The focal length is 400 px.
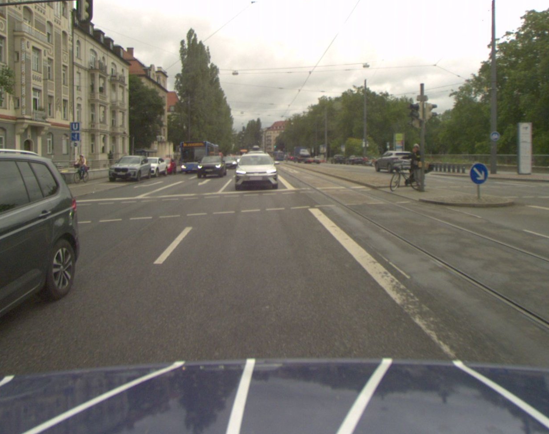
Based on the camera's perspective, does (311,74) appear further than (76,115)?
No

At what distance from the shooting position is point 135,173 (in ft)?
81.0

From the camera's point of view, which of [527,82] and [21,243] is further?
[527,82]

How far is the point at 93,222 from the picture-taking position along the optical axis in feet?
33.8

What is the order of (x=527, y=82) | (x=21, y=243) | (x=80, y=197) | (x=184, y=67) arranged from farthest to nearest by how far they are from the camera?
(x=184, y=67), (x=527, y=82), (x=80, y=197), (x=21, y=243)

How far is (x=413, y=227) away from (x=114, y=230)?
6.55 meters

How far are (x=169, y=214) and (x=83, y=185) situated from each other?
13.2 meters

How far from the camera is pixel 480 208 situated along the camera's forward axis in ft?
35.1

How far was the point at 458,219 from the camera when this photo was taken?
951 centimetres

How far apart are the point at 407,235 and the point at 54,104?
41.5 metres

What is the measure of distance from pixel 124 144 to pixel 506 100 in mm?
60018

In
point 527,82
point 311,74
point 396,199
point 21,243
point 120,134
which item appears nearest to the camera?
point 21,243

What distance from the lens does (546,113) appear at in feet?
204

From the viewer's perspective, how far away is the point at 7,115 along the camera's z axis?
3098cm

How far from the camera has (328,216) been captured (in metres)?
10.2

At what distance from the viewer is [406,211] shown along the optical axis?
35.7 ft

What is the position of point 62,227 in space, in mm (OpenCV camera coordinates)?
(-2424, 107, 4510)

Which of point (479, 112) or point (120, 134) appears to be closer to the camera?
point (120, 134)

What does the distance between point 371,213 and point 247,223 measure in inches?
131

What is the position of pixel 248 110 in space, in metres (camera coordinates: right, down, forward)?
(-5.18, -20.05, 73.20)

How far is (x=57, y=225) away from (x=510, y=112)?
71519 millimetres

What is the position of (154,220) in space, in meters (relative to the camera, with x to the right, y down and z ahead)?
(-3.12, 0.08, 10.30)

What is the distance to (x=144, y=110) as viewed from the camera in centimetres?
6355
